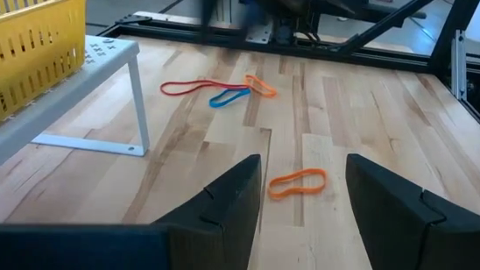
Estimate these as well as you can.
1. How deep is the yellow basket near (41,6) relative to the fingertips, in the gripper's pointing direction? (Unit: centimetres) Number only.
7.9
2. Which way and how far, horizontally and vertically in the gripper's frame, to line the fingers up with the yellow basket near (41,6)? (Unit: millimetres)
left by 150 and up by 59
